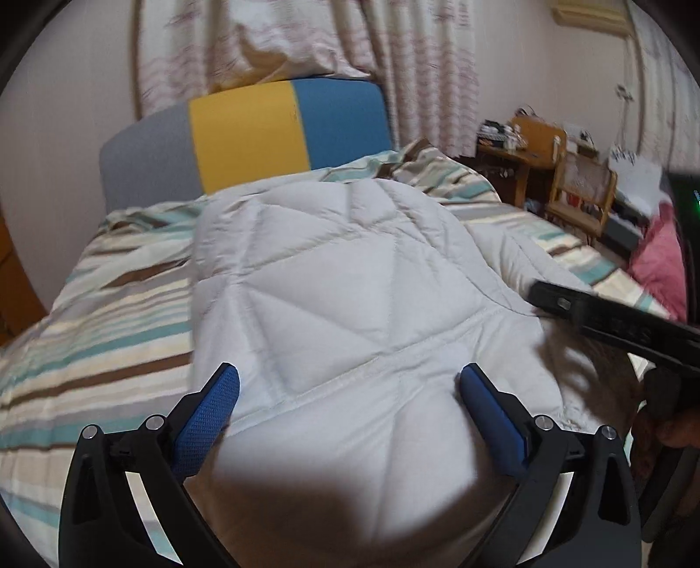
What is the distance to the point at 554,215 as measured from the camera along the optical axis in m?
1.112

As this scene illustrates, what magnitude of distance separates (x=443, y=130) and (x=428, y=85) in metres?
0.273

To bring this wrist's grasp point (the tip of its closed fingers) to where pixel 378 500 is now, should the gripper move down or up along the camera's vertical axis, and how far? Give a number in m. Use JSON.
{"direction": "down", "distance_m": 0.038}

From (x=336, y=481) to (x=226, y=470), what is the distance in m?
0.044

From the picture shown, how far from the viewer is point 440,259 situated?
168 millimetres

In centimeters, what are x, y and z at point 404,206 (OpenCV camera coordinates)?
(4.0, -6.3, 18.9)

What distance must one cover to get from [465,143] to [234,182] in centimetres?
124.7

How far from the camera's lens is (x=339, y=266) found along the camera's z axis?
153mm

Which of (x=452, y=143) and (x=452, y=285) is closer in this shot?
(x=452, y=285)

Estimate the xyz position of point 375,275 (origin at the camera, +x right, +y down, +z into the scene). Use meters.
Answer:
(0.014, -0.009, 0.151)

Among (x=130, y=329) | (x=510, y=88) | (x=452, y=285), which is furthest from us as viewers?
(x=510, y=88)

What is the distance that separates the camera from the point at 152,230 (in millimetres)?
633

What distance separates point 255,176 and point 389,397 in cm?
91.9

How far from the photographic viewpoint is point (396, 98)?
0.982m

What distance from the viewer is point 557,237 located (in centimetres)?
39.4

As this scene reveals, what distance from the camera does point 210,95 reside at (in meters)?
0.695

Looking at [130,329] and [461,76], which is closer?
[130,329]

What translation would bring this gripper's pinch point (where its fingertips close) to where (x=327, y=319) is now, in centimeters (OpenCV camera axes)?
(-1.1, -2.1, 0.3)

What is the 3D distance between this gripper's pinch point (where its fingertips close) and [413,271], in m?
0.066

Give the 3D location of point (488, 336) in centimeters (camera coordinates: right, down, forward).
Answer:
(7.9, 2.5, 14.0)

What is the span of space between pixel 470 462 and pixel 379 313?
83 mm

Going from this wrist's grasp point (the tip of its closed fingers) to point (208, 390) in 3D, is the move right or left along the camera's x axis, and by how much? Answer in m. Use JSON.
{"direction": "left", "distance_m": 0.052}

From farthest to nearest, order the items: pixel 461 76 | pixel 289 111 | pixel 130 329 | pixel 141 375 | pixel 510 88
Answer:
pixel 510 88, pixel 461 76, pixel 289 111, pixel 130 329, pixel 141 375

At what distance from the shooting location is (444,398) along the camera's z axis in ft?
0.343

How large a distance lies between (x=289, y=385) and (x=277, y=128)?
95.6 cm

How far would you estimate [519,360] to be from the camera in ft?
0.416

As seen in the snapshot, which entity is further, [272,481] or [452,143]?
[452,143]
